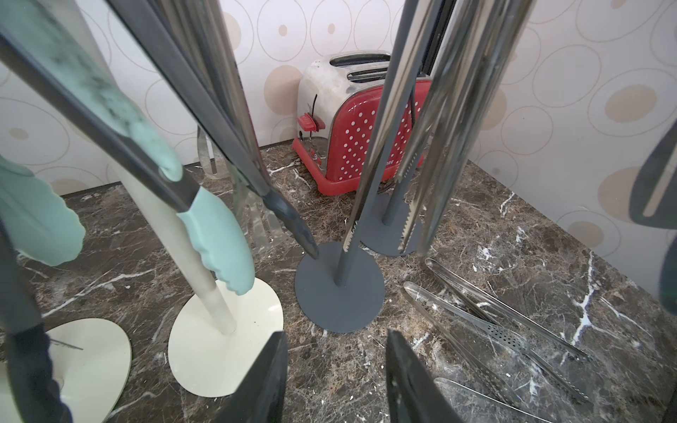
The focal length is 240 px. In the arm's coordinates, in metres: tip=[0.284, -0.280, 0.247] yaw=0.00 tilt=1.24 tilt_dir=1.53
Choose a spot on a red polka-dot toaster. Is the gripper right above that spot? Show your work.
Red polka-dot toaster: at (342, 81)
Where the gripper would land: (312, 414)
Offset right in the image: about 0.018 m
Offset up in the image: about 0.380 m
Image right, in the arm's axes = (cos(yaw), sin(yaw)) = (cos(0.00), sin(0.00)) = (1.000, 0.000)
Image up, in the arm's axes = (-sin(yaw), cos(yaw)) = (0.000, 1.000)
Move = offset right * image right + offset up * image up = 0.018 * (1.000, 0.000) + 0.380 * (0.000, 1.000) = (0.018, 0.380) m
Target = tip + move = (0.284, -0.280) + (0.018, 0.380) = (0.302, 0.100) m
Length of the move = sqrt(0.018^2 + 0.380^2) = 0.380 m
Lined up (within 0.02 m)? 0.380 >= 0.02, so no
